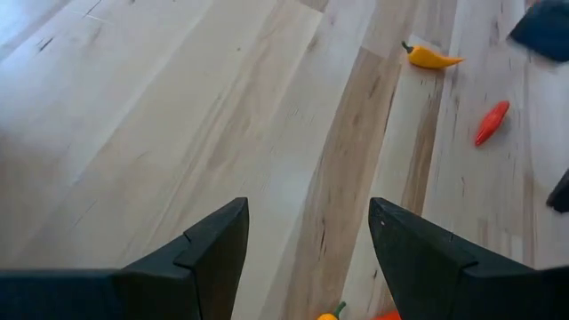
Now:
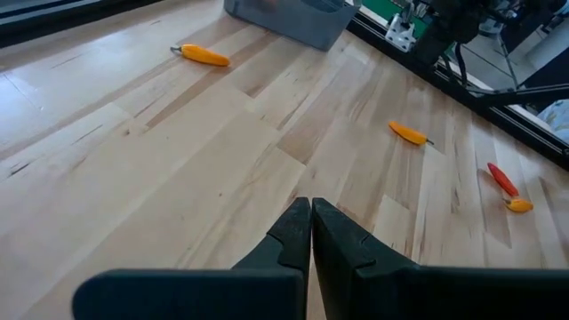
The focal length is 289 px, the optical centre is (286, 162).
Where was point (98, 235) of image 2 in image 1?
[134, 94]
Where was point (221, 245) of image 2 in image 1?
[249, 93]
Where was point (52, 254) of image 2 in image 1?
[100, 112]
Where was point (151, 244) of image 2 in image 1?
[183, 97]
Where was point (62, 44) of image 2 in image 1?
out of view
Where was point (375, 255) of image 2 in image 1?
on the gripper
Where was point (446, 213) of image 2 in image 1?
[484, 46]
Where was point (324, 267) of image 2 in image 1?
on the gripper
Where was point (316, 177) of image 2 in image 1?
[335, 24]
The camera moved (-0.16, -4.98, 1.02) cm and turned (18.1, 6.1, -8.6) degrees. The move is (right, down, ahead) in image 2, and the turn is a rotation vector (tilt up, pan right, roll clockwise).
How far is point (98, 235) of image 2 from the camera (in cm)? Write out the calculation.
In image 1: (134, 94)
Lens distortion: small
Corrected for the turn = (134, 94) rotated by (-18.1, -6.1, 8.6) degrees = (104, 160)
Shift in y = 160 - 235 = -75 px
Pixels from centre = 160 - 162 = -2 px
Depth = (focal length * move down - pixels from centre * move ahead) / shift = (289 * (-4.98) - (-2) * 1.02) / (-75) = (-1439.22 - (-2.04)) / (-75) = -1437.18 / (-75) = 19.2 cm
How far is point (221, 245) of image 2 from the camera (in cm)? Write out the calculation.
In image 1: (249, 93)
Lens distortion: small
Corrected for the turn = (249, 93) rotated by (-18.1, -6.1, 8.6) degrees = (222, 178)
Shift in y = 178 - 245 = -67 px
Pixels from centre = 178 - 162 = 16 px
Depth = (focal length * move down - pixels from centre * move ahead) / shift = (289 * (-4.98) - 16 * 1.02) / (-67) = (-1439.22 - 16.32) / (-67) = -1455.54 / (-67) = 21.7 cm
